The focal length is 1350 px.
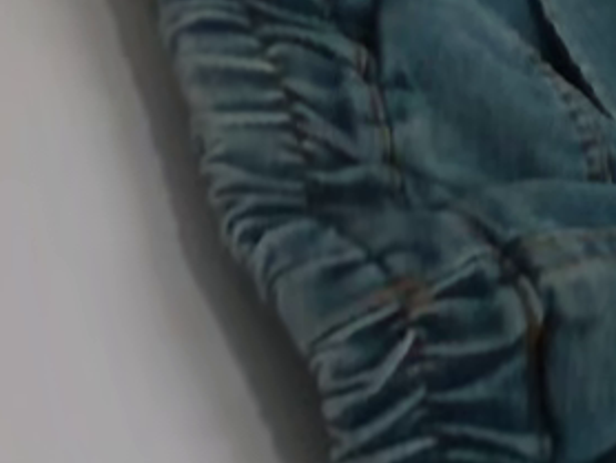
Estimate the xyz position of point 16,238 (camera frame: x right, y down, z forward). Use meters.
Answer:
(-0.047, 0.001, 0.225)

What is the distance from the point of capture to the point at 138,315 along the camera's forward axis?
230 millimetres

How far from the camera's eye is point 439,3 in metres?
0.298

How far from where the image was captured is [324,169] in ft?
0.842

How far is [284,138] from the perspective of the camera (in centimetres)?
25.3

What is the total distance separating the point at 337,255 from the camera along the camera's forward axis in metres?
0.238

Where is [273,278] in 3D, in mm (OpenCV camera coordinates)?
(-6, 8, 236)

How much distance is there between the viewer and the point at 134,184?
0.808 feet

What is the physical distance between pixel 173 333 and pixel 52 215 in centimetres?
2.8

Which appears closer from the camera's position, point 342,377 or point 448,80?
point 342,377

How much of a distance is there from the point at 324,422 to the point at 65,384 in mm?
49

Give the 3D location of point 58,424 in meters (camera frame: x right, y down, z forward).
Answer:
(-0.038, 0.029, 0.210)

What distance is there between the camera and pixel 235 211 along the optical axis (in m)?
0.243

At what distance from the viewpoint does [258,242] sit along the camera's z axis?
24.1 centimetres

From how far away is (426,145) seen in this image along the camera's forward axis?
10.75 inches

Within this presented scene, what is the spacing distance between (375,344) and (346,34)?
7.9 cm

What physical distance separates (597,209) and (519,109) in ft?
0.115

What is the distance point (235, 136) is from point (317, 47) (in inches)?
1.25

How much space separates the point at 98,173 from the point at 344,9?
0.070 m

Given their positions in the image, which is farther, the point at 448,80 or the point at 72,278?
the point at 448,80
